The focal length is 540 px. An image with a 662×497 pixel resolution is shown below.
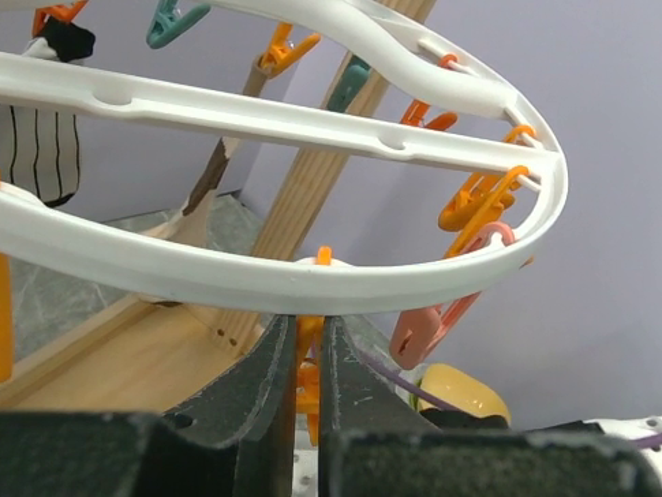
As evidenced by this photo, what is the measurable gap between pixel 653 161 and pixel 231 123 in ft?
2.17

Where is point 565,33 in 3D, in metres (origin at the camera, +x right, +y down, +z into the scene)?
(0.301, -0.275, 0.684)

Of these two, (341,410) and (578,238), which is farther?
(578,238)

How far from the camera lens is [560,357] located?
2.606 ft

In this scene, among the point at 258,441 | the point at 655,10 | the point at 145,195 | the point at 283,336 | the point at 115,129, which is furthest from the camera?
the point at 145,195

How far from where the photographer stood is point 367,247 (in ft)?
3.04

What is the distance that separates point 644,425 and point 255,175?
788 millimetres

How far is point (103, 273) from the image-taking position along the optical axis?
126 mm

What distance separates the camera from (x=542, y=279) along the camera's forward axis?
0.78 metres

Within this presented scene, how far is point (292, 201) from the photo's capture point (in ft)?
1.89

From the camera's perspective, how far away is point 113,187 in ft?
2.56

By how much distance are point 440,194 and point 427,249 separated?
93 millimetres

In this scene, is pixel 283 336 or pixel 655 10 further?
pixel 655 10

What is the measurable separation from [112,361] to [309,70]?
0.56 metres

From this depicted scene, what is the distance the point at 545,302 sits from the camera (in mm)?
787

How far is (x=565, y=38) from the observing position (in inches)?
27.02

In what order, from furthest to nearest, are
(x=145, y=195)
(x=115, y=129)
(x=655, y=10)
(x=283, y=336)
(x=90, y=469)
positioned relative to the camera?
(x=145, y=195) → (x=115, y=129) → (x=655, y=10) → (x=283, y=336) → (x=90, y=469)

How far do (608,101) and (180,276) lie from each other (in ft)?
2.30

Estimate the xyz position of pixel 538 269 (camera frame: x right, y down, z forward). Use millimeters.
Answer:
(305, 31, 779)

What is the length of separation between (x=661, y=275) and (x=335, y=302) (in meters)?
0.70

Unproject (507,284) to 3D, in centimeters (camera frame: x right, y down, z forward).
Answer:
(26.9, 5.6, 81.1)

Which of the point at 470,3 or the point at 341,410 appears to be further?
the point at 470,3

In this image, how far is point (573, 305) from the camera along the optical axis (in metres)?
0.76
